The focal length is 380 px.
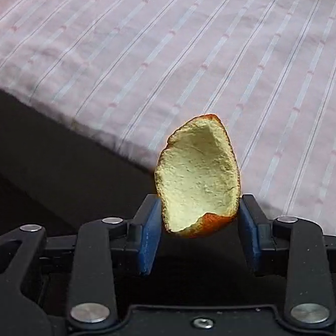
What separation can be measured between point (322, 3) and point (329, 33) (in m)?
0.054

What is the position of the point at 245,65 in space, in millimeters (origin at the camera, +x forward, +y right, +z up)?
(320, 69, 90)

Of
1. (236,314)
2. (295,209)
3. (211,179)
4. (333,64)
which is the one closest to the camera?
(236,314)

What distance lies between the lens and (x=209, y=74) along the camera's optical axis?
0.315m

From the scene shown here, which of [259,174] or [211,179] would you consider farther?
[259,174]

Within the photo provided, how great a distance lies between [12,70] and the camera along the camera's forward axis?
0.300 meters

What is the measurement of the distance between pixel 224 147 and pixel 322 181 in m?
0.145

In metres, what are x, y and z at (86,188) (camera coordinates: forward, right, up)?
(0.566, -0.125, -0.033)

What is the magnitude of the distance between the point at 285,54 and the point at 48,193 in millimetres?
557

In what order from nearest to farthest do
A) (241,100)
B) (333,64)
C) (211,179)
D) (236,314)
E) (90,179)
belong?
(236,314)
(211,179)
(241,100)
(333,64)
(90,179)

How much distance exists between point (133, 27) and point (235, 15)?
104mm

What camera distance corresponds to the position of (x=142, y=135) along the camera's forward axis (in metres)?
0.284

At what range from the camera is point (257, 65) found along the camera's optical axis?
32.2cm

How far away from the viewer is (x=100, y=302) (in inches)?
2.73

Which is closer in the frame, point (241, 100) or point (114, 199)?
point (241, 100)

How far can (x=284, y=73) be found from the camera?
32.4cm

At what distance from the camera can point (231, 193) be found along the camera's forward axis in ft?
0.521

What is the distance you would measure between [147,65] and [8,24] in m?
0.147

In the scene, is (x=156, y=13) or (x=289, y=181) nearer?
(x=289, y=181)

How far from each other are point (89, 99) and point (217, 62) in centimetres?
11.7

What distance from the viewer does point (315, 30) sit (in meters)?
0.352

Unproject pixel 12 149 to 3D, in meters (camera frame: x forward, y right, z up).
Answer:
(0.651, -0.286, 0.026)

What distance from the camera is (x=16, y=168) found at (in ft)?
2.424
